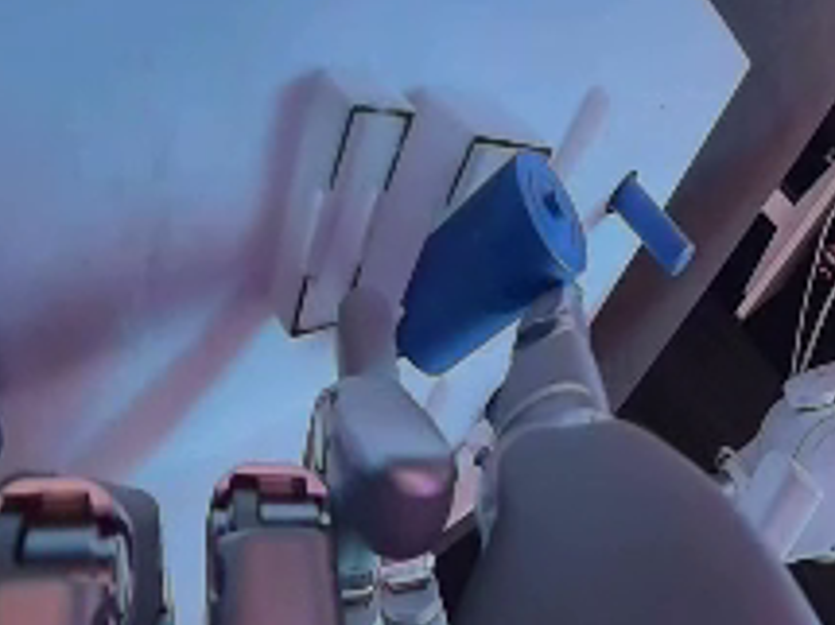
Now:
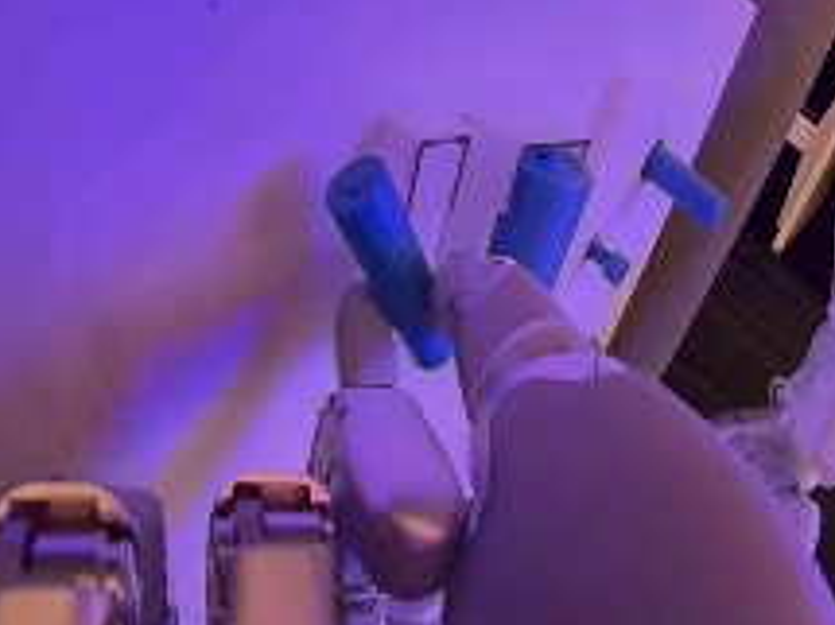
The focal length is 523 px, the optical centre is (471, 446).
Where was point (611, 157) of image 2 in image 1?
[578, 177]
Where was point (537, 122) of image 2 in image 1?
[496, 115]
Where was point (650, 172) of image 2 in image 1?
[619, 205]
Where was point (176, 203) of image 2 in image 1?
[68, 120]
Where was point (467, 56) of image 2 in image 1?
[426, 27]
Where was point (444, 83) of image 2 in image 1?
[396, 50]
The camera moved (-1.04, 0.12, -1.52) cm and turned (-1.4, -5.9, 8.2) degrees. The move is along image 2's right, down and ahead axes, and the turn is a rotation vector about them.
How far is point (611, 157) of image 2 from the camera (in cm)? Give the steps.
In image 1: (578, 177)
Lens distortion: too large to triangulate
Depth ≈ 21.8 cm
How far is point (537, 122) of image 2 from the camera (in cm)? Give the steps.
In image 1: (496, 115)
Lens distortion: too large to triangulate
Depth ≈ 16.5 cm
